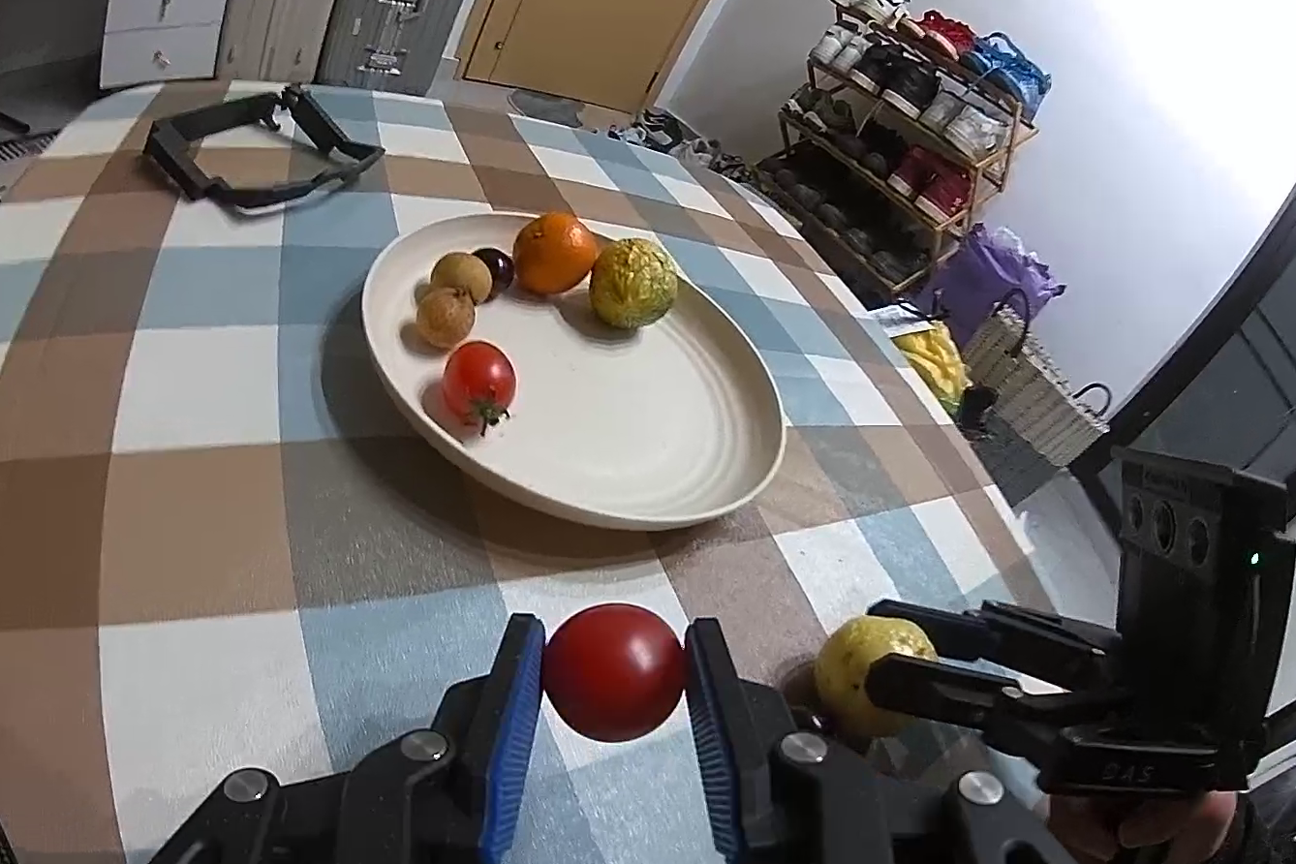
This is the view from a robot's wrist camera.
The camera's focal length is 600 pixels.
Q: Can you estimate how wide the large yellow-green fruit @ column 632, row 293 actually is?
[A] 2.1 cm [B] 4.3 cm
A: [B]
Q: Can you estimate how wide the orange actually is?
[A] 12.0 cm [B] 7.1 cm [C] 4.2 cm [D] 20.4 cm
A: [C]
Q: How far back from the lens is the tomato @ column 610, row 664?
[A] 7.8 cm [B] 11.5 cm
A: [B]
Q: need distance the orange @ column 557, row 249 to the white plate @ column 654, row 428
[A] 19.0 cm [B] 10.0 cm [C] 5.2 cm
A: [B]
